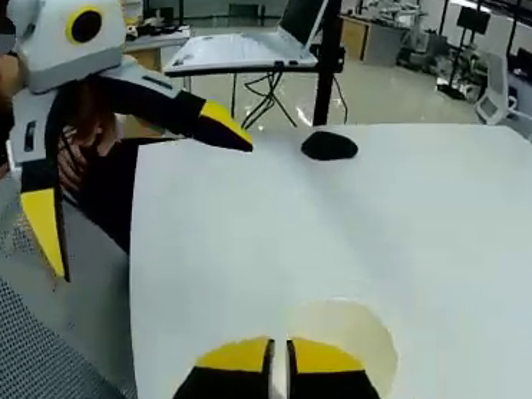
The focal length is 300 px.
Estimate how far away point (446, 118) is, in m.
3.01
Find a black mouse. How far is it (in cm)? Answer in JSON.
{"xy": [329, 145], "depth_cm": 53.5}
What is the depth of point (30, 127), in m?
0.14
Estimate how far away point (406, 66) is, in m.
4.72
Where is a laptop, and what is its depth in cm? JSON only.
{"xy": [309, 6], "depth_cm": 48.9}
